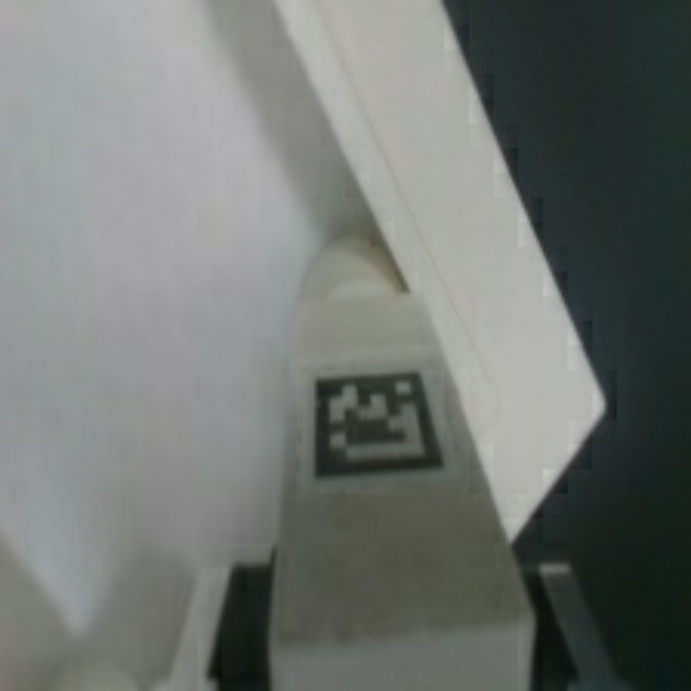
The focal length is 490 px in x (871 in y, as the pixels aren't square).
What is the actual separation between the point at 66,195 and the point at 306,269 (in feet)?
0.218

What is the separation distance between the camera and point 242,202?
5.39 inches

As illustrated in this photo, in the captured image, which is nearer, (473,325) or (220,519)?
(473,325)

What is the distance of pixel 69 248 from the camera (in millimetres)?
137

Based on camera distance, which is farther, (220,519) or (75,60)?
(220,519)

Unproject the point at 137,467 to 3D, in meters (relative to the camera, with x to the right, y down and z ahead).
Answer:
(-0.065, 0.022, 0.150)

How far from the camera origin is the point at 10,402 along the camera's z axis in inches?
5.66

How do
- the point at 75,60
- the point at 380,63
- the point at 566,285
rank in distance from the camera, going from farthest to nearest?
1. the point at 566,285
2. the point at 75,60
3. the point at 380,63

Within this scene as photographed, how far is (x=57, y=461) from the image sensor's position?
5.82 inches

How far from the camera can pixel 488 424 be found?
124 mm

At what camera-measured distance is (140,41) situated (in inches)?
5.05

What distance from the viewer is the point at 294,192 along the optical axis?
0.451 ft

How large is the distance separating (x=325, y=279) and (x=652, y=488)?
120 mm

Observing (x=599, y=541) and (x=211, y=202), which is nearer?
(x=211, y=202)

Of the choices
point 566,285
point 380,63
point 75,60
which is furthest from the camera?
point 566,285

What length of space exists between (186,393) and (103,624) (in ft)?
0.179

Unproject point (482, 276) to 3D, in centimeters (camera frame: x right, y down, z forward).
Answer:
(3.2, -0.9, 11.7)

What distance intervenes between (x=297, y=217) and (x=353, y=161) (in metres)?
0.032

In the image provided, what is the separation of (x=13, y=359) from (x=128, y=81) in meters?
0.058

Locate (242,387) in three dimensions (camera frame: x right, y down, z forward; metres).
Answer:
(-0.033, 0.008, 0.147)

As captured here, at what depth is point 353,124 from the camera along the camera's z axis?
10.9cm

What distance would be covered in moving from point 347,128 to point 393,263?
0.024 metres

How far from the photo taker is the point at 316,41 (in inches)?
4.17
